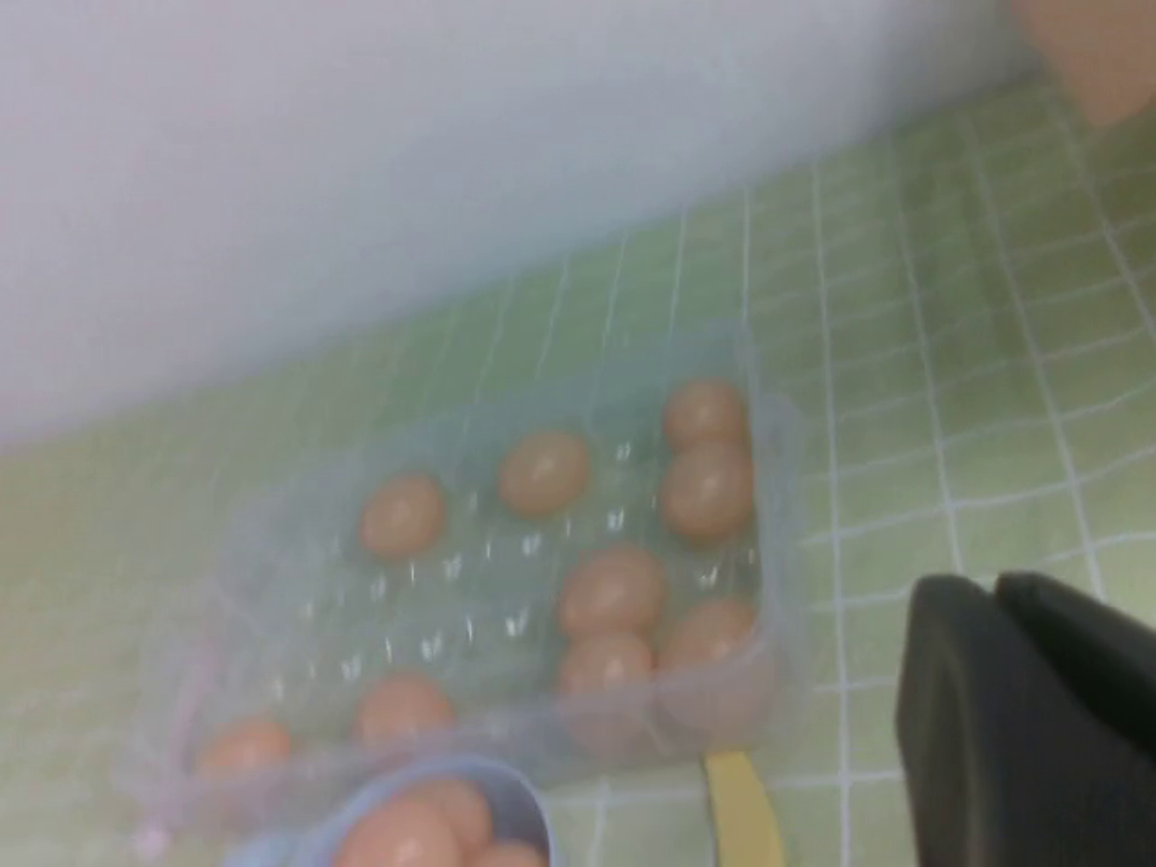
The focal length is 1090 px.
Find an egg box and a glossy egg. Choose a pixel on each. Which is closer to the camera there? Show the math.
Egg box: at (298, 622), depth ≈ 62.8 cm
Glossy egg: at (708, 486), depth ≈ 48.1 cm
Comparison: 48.1 < 62.8
Closer: glossy egg
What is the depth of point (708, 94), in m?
0.70
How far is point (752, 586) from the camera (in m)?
0.47
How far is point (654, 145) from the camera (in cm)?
73.4
